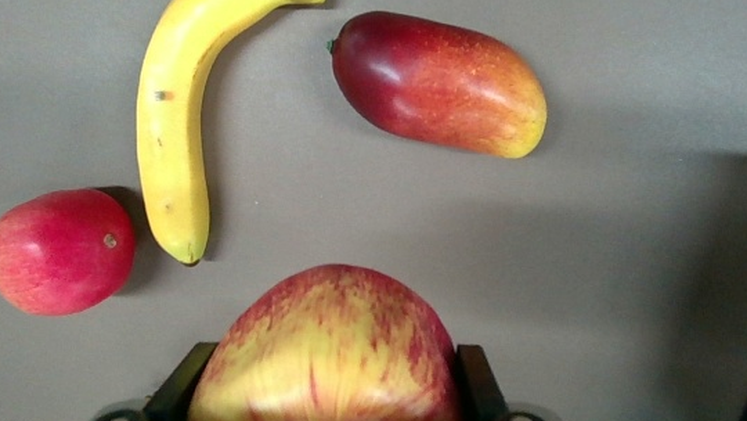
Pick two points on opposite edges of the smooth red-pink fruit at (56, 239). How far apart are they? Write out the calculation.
Real size ~ 7.1 cm
Endpoints: (38, 197), (86, 309)
Apparent size = sqrt((86 - 38)**2 + (309 - 197)**2) = 122 px
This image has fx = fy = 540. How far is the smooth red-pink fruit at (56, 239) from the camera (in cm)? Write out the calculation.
Depth = focal length * real size / apparent size = 540 * 7.1 / 122 = 31.4 cm
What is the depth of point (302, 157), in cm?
33.8
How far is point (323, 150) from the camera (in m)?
0.336
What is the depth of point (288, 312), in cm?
12.9
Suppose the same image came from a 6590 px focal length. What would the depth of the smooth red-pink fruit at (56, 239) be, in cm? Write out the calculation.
Depth = focal length * real size / apparent size = 6590 * 7.1 / 122 = 383.5 cm
